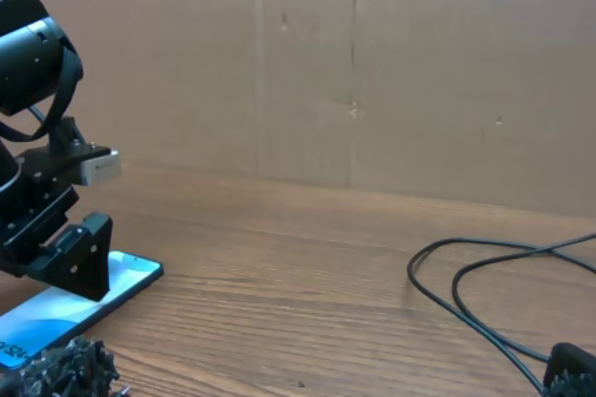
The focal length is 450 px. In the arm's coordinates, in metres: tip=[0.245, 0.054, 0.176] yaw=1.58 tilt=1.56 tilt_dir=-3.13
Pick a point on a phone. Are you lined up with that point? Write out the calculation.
Phone: pixel (55, 314)
Spot straight below the gripper: below the image
Offset right in the image ~ -0.236 m
Offset up in the image ~ 0.233 m
Image right, in the arm's axes = (cos(yaw), sin(yaw)) = (cos(1.58), sin(1.58)) = (-0.009, 1.000)
Image up, in the arm's axes = (-sin(yaw), cos(yaw)) = (-1.000, -0.009)
Move = offset right * image right + offset up * image up = -0.236 * (-0.009, 1.000) + 0.233 * (-1.000, -0.009) = (-0.231, -0.238) m
Target = tip + move = (0.245, 0.054) + (-0.231, -0.238) = (0.014, -0.184) m
Distance to move = sqrt((-0.231)**2 + (-0.238)**2) = 0.332 m
Lined up (within 0.02 m)? 0.332 >= 0.02, so no
